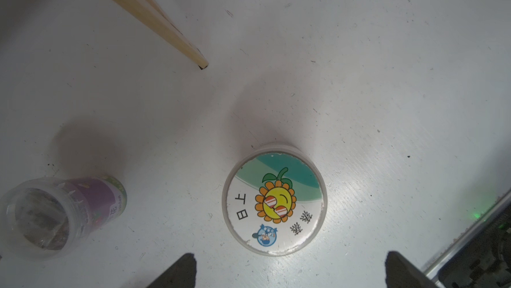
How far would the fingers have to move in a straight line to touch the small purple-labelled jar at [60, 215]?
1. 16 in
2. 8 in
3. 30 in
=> 2
